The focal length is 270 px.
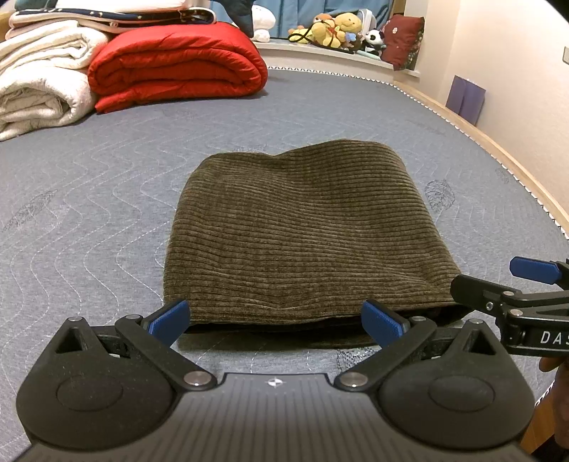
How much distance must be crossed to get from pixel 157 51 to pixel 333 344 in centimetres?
85.2

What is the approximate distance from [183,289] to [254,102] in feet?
2.394

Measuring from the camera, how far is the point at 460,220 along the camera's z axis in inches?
16.29

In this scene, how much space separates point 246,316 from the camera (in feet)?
0.646

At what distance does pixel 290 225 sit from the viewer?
271 mm

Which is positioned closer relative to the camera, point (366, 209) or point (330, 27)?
point (366, 209)

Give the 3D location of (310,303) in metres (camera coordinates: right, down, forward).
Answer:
(0.026, 0.053, 0.210)

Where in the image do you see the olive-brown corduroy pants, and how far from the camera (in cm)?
(302, 234), 26.6 cm

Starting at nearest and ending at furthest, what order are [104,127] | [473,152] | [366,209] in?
[366,209] < [104,127] < [473,152]

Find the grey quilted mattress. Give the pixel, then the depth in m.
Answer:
(89, 198), 0.373 m

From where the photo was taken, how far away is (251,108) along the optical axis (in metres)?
0.708

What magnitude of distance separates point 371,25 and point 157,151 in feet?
5.695

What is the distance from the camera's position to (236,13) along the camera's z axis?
699mm

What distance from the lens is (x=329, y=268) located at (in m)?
0.236

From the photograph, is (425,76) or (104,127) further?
(425,76)

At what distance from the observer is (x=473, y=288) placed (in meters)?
0.127

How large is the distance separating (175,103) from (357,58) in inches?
41.66

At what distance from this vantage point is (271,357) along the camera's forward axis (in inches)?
9.02

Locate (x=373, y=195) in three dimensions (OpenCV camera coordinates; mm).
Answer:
(115, -52, 304)
